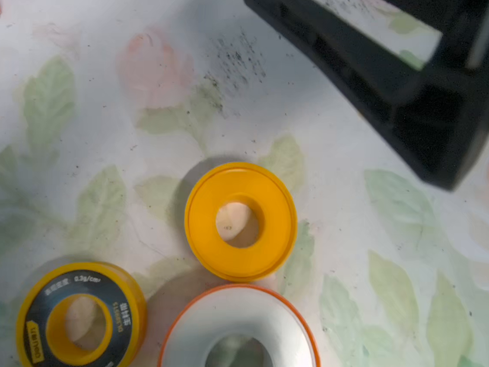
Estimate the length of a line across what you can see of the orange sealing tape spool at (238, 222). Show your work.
Real span ≈ 5.5 cm
Edge pixels: (185, 222), (296, 222)
Apparent span = 296 - 185 = 111 px
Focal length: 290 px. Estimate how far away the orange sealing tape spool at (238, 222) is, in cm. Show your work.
Depth = focal length * real span / apparent span = 290 * 5.5 / 111 = 14.4 cm
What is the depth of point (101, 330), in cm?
14.5
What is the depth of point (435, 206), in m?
0.17
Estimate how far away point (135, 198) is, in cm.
15.6
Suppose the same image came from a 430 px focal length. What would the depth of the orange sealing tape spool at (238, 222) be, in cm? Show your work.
Depth = focal length * real span / apparent span = 430 * 5.5 / 111 = 21.3 cm
